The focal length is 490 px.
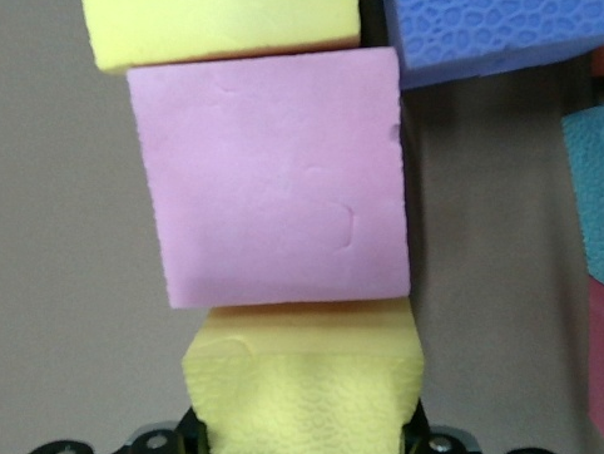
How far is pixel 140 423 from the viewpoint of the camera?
206 mm

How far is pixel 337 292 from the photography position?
0.398 feet

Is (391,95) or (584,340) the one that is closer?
(391,95)

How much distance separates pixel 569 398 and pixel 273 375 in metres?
0.132

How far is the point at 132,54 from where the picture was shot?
115 millimetres

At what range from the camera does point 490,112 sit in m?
0.163

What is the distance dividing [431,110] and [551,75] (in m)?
0.042

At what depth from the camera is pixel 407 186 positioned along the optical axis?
0.565 ft

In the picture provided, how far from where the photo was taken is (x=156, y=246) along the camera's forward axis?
188mm

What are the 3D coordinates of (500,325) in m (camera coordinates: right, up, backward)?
(0.076, -0.037, -0.178)

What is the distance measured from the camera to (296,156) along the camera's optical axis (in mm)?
115

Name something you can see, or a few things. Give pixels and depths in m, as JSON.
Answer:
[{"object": "pink cube", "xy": [276, 177], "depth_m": 0.117}, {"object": "yellow block", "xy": [308, 427], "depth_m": 0.121}]

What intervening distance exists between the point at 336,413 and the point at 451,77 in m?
0.104

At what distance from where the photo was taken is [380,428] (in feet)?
0.393

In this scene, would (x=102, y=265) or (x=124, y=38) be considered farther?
(x=102, y=265)

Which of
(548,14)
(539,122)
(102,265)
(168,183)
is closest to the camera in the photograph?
(548,14)

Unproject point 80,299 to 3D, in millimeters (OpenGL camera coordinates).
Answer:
(-86, -28, -197)
